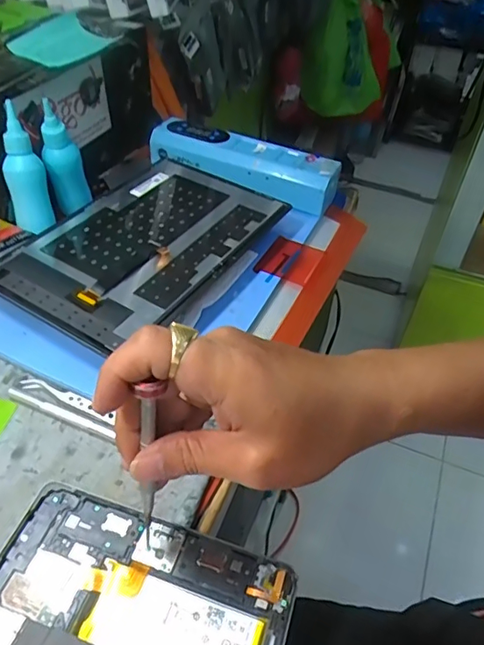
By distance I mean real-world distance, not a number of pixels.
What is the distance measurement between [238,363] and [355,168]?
2.284 meters

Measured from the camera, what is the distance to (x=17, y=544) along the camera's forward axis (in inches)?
11.63

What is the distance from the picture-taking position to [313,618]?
0.504m

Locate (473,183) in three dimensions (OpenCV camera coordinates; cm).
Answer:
(47.1, -28.2, 103.1)

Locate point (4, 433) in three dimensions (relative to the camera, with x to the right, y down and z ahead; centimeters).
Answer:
(-16.4, 7.6, 35.0)

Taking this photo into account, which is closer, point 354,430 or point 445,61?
point 354,430

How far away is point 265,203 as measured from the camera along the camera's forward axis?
498 millimetres

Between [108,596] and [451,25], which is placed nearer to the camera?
[108,596]

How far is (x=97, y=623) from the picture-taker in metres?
0.271

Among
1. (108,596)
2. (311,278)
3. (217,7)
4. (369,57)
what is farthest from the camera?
(369,57)

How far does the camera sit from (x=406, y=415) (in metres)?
0.266

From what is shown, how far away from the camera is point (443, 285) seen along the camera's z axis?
106.4cm

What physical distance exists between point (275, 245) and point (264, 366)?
300mm

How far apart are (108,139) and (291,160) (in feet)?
0.711

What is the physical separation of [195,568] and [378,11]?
5.828ft

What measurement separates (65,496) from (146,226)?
0.816ft

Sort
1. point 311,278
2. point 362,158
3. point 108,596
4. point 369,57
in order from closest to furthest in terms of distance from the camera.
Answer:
point 108,596, point 311,278, point 369,57, point 362,158

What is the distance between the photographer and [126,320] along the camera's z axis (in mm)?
380

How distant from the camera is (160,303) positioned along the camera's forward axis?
0.393 m

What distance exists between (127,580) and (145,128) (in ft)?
1.743

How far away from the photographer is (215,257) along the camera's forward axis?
0.436 m

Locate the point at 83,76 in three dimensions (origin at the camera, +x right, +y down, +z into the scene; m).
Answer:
(-0.160, -0.249, 0.514)

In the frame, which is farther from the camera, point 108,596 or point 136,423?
point 108,596
